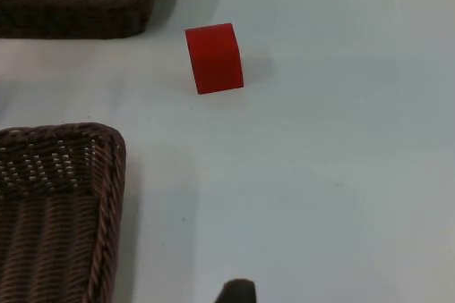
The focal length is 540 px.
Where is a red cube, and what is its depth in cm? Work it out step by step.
Position in the image: (212, 45)
Edges: (209, 26), (220, 90)
Size in the image = √((220 − 209)² + (90 − 26)²) = 65 px
True size ≈ 6.5 cm
Depth = focal length × true size ÷ size in the image = 540 × 6.5 ÷ 65 = 54.0 cm
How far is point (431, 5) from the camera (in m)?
0.65
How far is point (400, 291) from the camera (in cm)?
41.4
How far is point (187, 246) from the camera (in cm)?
44.8
